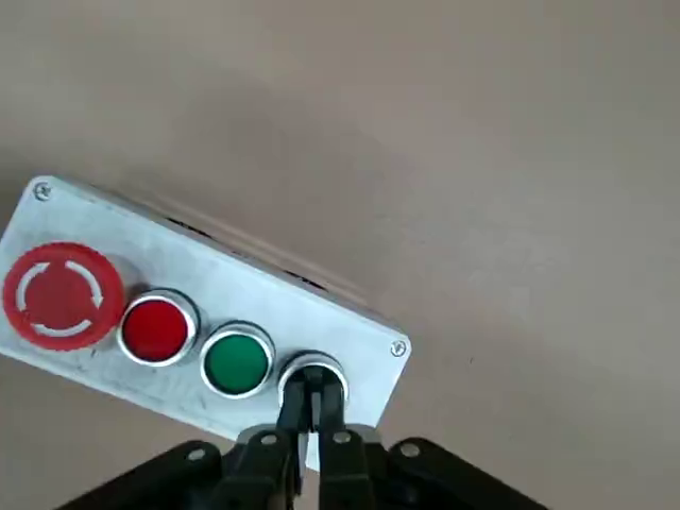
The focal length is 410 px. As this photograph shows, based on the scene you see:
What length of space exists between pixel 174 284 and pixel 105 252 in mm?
28

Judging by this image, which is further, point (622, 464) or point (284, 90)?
point (622, 464)

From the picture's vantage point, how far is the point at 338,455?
3.91 inches

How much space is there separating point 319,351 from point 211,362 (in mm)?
43

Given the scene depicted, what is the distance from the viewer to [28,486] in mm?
227

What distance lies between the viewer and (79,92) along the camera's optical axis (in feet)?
0.696

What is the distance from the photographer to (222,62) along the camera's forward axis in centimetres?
21.9

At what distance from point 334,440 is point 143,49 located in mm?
215

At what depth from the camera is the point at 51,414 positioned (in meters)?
0.225

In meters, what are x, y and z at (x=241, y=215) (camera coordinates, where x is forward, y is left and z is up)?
(0.228, 0.055, 0.023)

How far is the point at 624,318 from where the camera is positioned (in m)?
0.266

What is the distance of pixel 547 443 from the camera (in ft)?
0.876

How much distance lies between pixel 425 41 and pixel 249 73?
0.331ft

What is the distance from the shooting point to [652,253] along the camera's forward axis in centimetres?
26.4

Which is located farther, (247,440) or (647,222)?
(647,222)

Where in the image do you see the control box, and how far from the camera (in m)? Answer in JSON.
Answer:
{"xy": [320, 308], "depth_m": 0.172}

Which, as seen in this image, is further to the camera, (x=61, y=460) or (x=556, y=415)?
(x=556, y=415)

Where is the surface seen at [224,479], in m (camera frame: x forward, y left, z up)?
(0.086, 0.024, -0.047)
